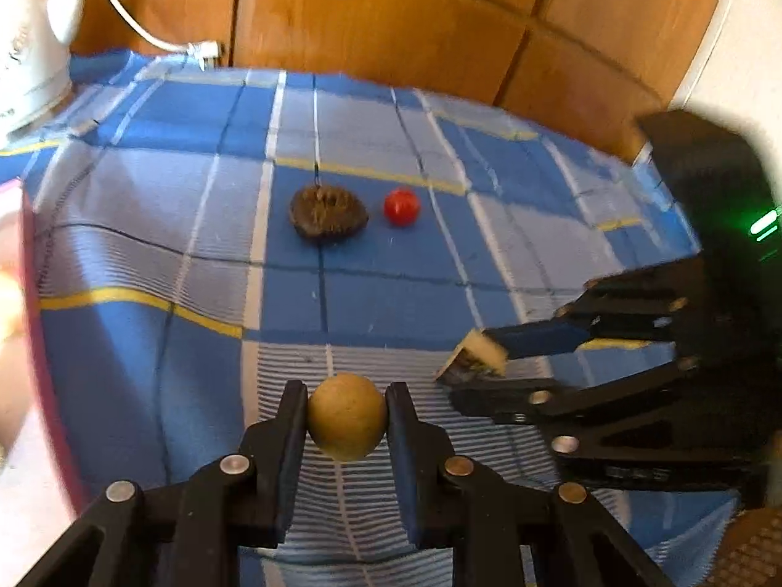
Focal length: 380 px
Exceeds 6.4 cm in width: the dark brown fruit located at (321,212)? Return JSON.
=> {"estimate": false}
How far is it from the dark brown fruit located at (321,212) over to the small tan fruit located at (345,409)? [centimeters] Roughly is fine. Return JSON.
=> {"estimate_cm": 14}
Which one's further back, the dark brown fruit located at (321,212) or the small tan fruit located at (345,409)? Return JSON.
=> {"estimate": "dark brown fruit"}
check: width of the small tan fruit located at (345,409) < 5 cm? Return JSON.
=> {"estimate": true}
